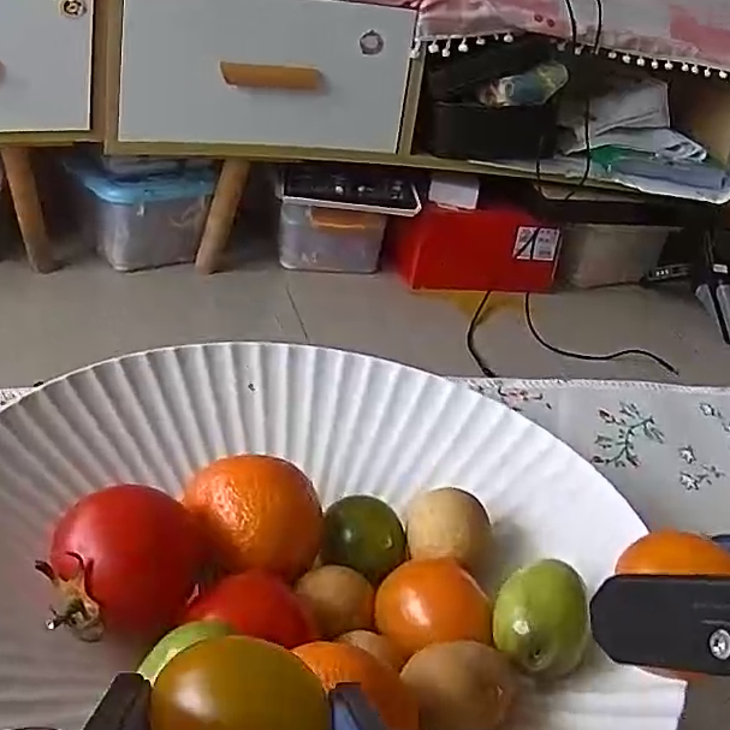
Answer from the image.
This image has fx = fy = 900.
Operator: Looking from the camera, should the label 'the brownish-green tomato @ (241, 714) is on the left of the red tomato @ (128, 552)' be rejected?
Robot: yes
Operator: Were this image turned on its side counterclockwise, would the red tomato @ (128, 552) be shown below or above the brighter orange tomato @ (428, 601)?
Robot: below
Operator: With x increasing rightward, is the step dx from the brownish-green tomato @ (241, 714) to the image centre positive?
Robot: yes
